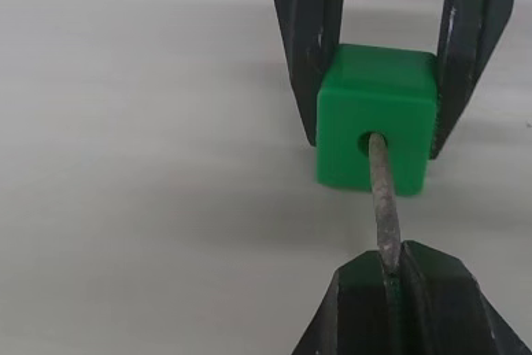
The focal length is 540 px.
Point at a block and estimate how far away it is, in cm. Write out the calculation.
Location: (379, 89)
Edges: (317, 112), (434, 126)
Apparent size = sqrt((434 - 317)^2 + (126 - 112)^2) = 118 px
Actual size ≈ 2.8 cm
Depth = focal length * actual size / apparent size = 540 * 2.8 / 118 = 12.8 cm
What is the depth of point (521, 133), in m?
0.17
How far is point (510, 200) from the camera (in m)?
0.14
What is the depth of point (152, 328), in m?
0.11
